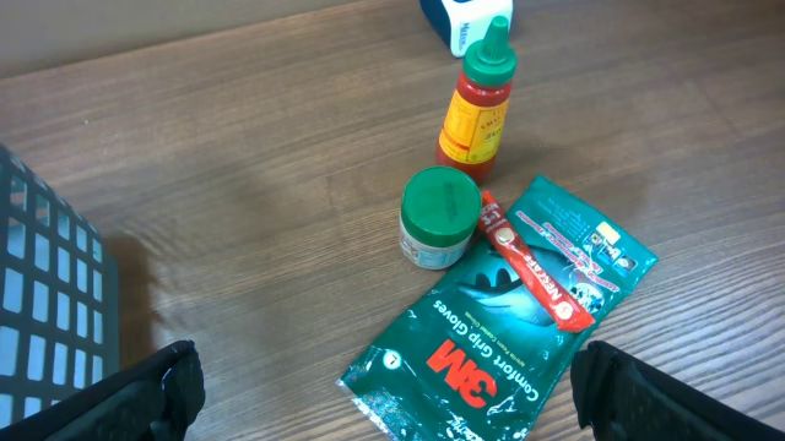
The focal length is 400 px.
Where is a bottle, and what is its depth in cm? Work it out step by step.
Pixel: (467, 147)
Endpoints: (455, 89), (506, 104)
Apparent size = √((506 - 455)² + (104 - 89)²) = 53 px
Real size ≈ 4.5 cm
Depth = focal length × real size / apparent size = 400 × 4.5 / 53 = 34.0 cm
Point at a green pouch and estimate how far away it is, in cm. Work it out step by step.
Pixel: (454, 377)
Endpoints: (448, 273), (557, 381)
Apparent size = √((557 - 448)² + (381 - 273)²) = 153 px
Real size ≈ 12.8 cm
Depth = focal length × real size / apparent size = 400 × 12.8 / 153 = 33.5 cm
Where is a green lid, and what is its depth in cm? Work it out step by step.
Pixel: (439, 206)
Endpoints: (401, 207), (480, 207)
Apparent size = 480 - 401 = 79 px
Real size ≈ 6.4 cm
Depth = focal length × real size / apparent size = 400 × 6.4 / 79 = 32.4 cm
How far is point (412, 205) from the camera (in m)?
0.33
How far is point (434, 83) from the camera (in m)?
0.50
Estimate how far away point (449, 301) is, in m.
0.36
